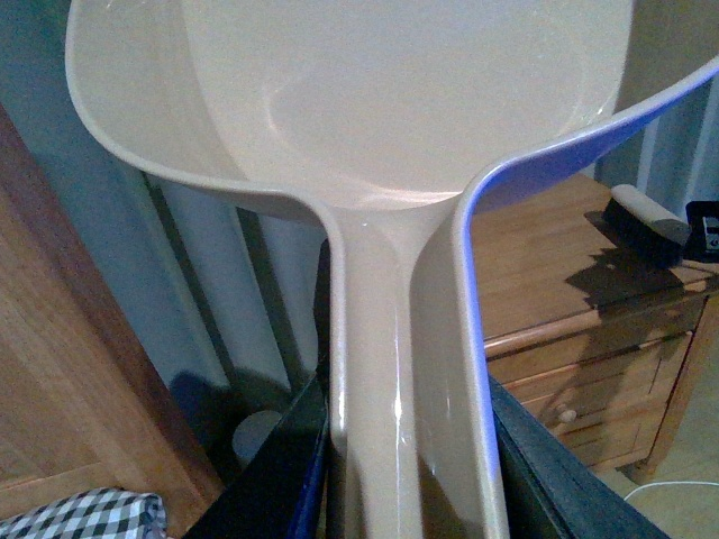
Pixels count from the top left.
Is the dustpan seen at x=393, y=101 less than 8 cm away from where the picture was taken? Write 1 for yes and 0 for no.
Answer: 0
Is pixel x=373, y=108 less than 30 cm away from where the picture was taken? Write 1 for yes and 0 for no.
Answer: 1
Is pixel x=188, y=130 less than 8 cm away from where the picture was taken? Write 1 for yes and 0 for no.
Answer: 0
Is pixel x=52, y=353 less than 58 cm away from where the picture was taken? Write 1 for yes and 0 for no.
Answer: 1
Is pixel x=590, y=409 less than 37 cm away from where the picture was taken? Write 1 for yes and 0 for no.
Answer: 0
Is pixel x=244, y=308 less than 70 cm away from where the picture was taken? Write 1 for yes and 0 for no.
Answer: 0
